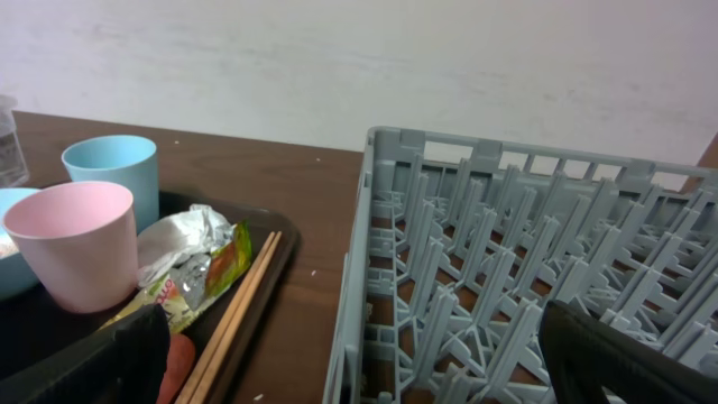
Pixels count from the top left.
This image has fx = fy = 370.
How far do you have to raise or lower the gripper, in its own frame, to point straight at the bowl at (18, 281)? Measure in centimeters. 9.9 down
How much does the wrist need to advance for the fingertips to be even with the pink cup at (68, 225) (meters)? 0.180
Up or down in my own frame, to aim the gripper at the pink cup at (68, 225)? down
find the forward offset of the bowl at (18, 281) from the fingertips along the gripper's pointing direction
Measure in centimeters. 15.1
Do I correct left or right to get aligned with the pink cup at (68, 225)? left
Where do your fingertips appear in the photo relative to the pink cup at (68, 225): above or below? below
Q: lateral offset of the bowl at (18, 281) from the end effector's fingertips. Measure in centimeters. 25.8 left
